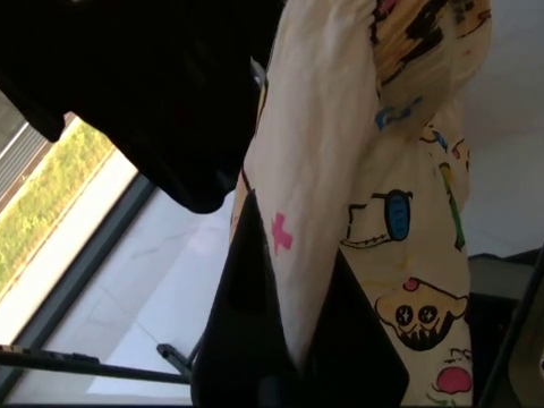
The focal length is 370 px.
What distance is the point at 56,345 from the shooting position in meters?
1.097

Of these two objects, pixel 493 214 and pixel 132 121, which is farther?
pixel 493 214

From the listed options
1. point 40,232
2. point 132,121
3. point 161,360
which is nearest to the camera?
point 132,121

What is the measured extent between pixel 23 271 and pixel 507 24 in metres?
3.371

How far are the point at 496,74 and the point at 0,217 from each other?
10.157 feet

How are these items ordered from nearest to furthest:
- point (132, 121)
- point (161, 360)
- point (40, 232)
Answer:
1. point (132, 121)
2. point (161, 360)
3. point (40, 232)

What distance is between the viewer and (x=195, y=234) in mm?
1127

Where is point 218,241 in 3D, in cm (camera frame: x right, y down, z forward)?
(-16.1, 11.3, 109.2)

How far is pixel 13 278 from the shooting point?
2.769 m

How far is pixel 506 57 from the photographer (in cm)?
125.6

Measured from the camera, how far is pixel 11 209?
2.643 m

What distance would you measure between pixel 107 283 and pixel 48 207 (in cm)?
214.7

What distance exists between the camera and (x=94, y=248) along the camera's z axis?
1.160m

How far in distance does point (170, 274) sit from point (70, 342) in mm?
372

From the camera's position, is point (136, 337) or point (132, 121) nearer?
point (132, 121)

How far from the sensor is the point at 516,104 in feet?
3.855

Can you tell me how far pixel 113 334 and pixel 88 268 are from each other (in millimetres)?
234

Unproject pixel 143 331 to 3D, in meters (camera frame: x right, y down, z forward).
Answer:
(-0.371, 0.368, 1.039)

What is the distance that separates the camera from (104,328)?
1.072 metres

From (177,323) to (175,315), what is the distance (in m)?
0.024

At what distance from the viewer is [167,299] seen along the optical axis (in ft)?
3.481

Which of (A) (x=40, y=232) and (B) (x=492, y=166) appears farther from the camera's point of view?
(A) (x=40, y=232)

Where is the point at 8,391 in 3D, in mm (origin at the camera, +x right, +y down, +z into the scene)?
(-793, 566, 1052)
